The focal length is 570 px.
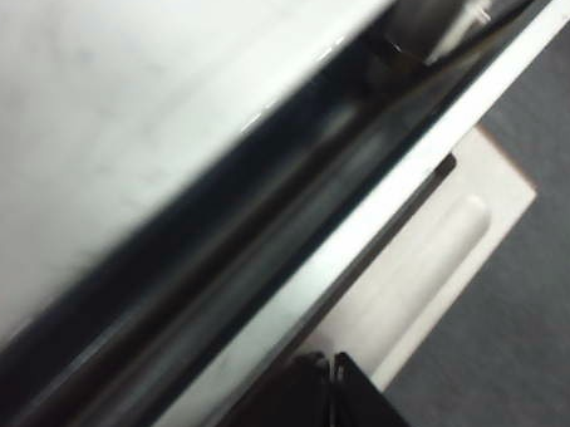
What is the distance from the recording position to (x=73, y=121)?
114mm

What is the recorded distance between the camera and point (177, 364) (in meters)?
0.120

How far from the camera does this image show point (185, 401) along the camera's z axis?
93 millimetres

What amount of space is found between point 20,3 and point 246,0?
0.045 m

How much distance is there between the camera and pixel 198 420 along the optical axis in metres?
0.094

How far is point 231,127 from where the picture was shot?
11.7 centimetres

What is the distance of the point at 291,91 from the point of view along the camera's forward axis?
12.2 centimetres

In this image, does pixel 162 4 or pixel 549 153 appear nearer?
pixel 162 4

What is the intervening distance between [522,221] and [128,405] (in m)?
0.262

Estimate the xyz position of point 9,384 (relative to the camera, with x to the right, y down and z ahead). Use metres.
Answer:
(-0.057, 0.036, 0.124)

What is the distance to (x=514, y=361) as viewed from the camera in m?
0.309

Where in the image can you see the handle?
(442,259)

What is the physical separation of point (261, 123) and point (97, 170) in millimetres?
33

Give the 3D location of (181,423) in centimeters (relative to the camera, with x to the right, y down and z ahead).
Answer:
(-1.7, 3.4, 9.4)

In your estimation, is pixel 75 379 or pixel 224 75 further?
pixel 75 379

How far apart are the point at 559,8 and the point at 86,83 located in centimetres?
9.8

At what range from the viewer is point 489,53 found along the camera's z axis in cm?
12.4

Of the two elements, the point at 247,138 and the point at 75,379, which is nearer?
the point at 247,138
